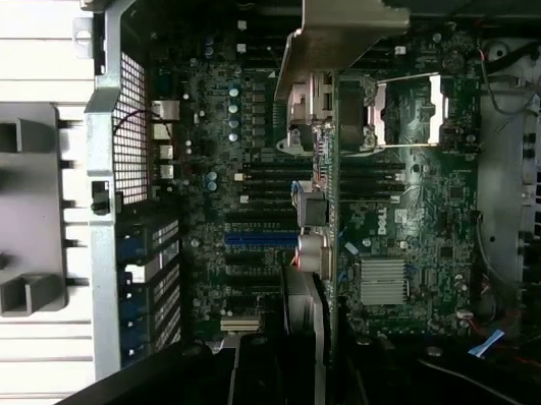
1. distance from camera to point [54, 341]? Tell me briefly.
Close to 41.6 cm.
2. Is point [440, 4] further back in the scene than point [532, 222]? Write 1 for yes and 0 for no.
0
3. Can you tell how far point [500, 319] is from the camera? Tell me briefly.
Maybe 38.9 cm.
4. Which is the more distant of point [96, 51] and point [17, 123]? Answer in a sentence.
That would be point [17, 123].
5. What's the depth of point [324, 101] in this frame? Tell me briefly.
Looks like 12.3 cm.
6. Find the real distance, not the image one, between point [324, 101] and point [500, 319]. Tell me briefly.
Best guess: 36.9 cm.
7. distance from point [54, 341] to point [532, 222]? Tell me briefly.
Approximately 50.0 cm.
